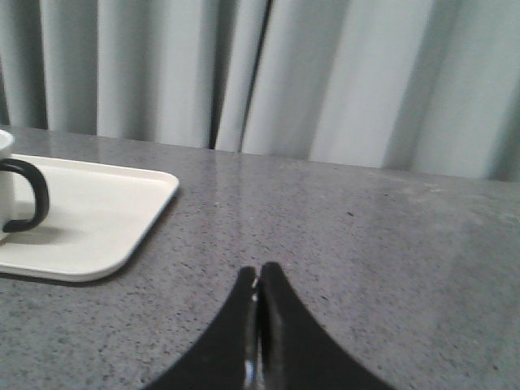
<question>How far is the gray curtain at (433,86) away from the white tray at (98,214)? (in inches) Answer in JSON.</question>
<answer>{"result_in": 20.3}</answer>
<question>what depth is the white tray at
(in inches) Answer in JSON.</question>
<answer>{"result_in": 16.2}</answer>
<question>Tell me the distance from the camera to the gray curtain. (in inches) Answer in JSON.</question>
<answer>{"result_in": 24.4}</answer>
